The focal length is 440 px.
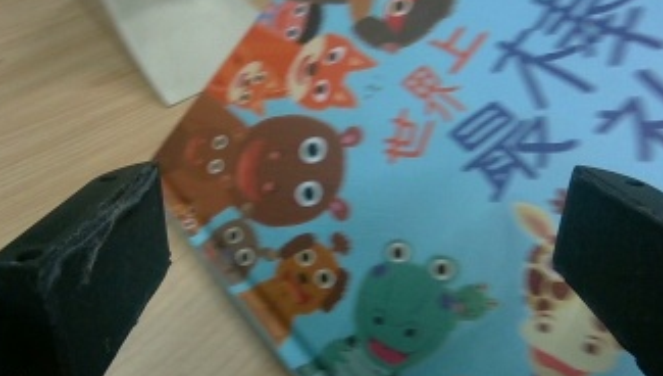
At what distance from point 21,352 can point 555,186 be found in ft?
0.433

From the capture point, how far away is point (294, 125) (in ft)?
0.560

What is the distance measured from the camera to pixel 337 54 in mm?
167

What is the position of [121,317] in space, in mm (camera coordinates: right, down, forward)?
(-36, 22, 75)

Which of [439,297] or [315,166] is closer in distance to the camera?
[439,297]

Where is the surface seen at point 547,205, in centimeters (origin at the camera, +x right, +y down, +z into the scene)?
(6.3, 0.5, 13.2)

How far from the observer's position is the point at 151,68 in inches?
9.63

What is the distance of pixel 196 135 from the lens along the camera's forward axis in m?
0.190

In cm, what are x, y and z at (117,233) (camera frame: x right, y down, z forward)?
(-3.6, 0.8, 7.3)

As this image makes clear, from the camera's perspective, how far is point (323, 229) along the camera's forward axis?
6.31 inches

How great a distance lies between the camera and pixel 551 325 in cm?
12.8

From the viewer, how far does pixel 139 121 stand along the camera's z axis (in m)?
0.223

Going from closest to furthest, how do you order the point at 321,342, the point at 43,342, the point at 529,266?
the point at 43,342
the point at 529,266
the point at 321,342

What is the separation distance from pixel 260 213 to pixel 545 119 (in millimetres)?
104

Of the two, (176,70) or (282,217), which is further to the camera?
(176,70)

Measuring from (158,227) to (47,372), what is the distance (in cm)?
3.1

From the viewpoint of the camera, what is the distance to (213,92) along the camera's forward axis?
18.9 cm

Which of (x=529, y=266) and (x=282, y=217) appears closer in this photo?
(x=529, y=266)

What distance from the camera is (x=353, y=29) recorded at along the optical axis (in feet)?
0.544

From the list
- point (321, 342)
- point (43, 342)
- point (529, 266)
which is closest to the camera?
point (43, 342)

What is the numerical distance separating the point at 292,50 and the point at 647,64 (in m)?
0.119

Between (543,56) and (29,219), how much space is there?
21.3 cm

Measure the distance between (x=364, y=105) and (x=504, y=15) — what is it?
5.5cm
